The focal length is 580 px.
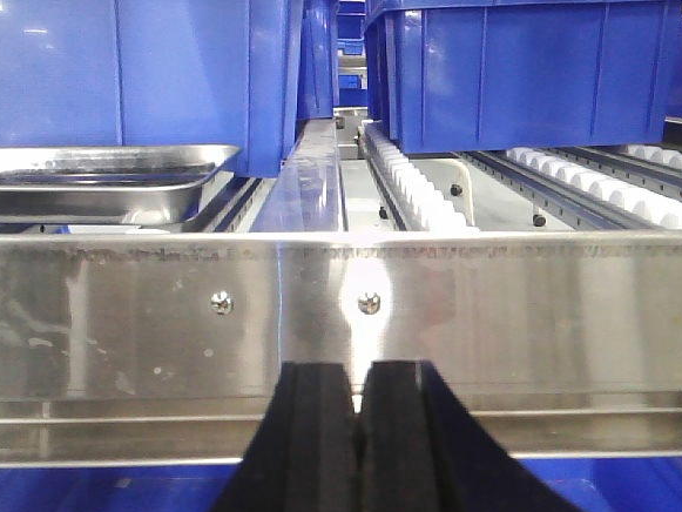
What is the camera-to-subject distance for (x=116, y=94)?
0.448 meters

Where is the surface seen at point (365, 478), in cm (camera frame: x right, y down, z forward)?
(0.3, 3.1, 8.1)

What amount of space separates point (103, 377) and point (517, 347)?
0.536 ft

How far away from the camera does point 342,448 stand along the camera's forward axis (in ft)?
0.279

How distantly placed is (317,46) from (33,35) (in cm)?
48.7

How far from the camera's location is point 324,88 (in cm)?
88.3

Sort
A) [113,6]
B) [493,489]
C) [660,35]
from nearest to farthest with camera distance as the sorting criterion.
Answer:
[493,489] → [113,6] → [660,35]

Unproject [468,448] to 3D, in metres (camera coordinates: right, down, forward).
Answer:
(0.018, 0.027, 0.082)

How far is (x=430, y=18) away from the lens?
646 mm

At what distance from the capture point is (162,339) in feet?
0.749

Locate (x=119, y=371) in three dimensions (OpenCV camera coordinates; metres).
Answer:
(-0.087, 0.045, 0.231)

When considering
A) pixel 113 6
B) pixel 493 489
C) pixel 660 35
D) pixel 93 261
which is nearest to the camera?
pixel 493 489

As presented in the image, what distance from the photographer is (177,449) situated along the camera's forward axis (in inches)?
9.63

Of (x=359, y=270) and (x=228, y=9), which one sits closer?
(x=359, y=270)

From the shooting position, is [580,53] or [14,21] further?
[580,53]

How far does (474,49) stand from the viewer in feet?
2.070

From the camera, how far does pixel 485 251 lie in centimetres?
22.1

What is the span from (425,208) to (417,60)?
30.8 centimetres

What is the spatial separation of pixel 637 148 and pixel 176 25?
0.538m

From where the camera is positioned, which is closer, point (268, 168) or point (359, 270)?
point (359, 270)

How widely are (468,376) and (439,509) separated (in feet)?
0.537

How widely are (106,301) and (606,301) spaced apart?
0.193m

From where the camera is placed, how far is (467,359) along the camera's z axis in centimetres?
23.1
